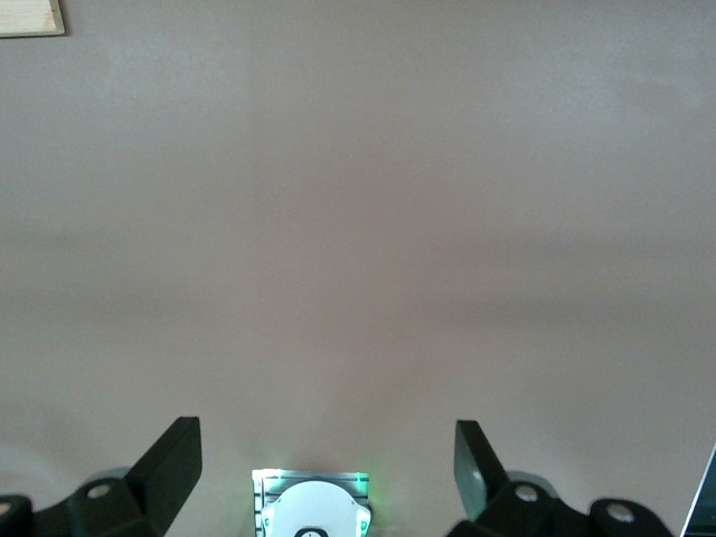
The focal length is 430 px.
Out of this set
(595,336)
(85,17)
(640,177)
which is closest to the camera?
(85,17)

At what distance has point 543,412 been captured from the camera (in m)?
0.701

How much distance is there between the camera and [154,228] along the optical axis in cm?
60.0

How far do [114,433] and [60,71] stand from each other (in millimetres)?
546

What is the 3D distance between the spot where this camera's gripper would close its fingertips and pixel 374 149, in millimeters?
462

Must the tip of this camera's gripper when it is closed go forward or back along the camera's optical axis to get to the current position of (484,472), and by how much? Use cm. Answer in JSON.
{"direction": "back", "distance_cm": 4.9}

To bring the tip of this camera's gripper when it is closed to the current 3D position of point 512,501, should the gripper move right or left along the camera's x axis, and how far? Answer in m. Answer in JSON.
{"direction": "right", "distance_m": 0.047}

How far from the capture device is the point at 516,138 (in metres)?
0.567

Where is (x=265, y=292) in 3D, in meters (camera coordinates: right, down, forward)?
(-0.139, 0.032, 0.632)

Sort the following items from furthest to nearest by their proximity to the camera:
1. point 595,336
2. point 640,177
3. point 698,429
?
point 698,429 → point 595,336 → point 640,177

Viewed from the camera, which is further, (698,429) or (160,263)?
(698,429)

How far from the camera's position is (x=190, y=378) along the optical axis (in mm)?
675

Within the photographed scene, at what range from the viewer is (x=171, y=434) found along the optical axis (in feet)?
0.437

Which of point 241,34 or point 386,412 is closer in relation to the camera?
point 241,34

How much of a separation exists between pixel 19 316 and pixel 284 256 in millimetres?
410

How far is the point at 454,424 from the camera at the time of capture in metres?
0.707

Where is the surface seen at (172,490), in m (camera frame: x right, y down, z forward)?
(-0.056, 0.065, 0.127)

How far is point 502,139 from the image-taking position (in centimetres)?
56.8

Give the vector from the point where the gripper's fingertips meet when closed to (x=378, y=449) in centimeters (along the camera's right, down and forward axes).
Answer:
(4.1, 23.9, 55.7)

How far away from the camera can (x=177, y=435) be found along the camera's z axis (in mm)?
132

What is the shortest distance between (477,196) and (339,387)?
357 mm

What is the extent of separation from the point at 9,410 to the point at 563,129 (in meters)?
0.934

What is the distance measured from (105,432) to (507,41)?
833 millimetres

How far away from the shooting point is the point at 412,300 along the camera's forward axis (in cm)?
63.8

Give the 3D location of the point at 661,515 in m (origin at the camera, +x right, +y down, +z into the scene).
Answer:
(0.542, 0.442, 0.774)

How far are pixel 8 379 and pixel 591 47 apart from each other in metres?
0.962
